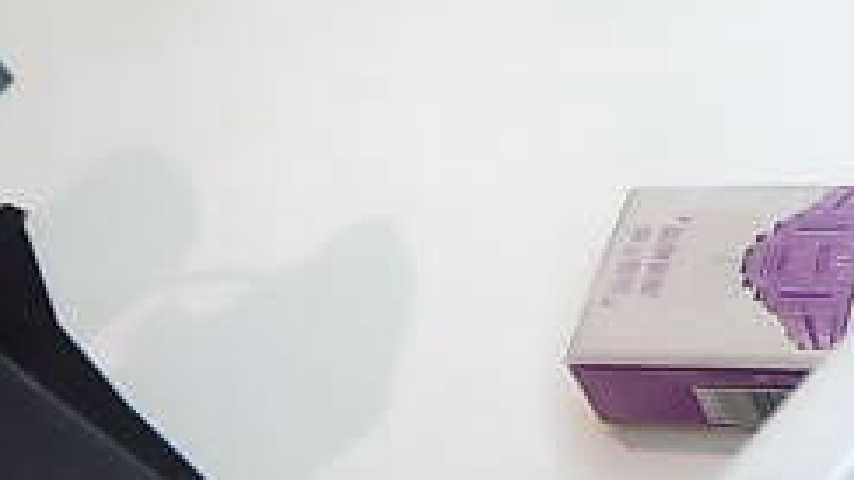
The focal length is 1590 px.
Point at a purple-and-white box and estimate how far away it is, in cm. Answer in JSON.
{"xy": [729, 292], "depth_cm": 33.7}
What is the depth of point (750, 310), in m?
0.33
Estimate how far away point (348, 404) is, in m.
0.40
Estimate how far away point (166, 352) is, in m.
0.44
